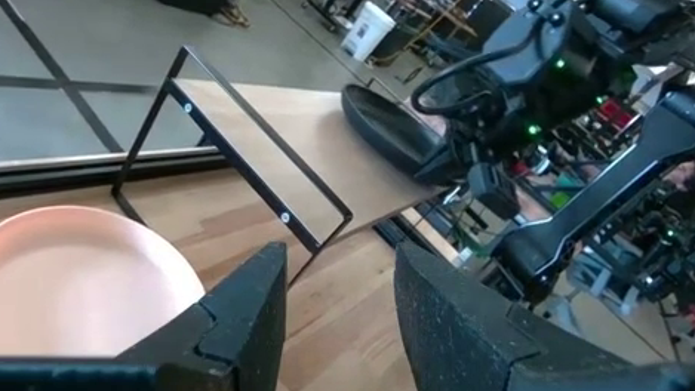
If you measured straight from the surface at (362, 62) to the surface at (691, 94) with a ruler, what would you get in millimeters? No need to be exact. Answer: 4232
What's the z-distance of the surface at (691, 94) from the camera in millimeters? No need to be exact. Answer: 586
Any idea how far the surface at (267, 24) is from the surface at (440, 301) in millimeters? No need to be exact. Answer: 4901
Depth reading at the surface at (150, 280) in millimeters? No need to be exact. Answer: 416
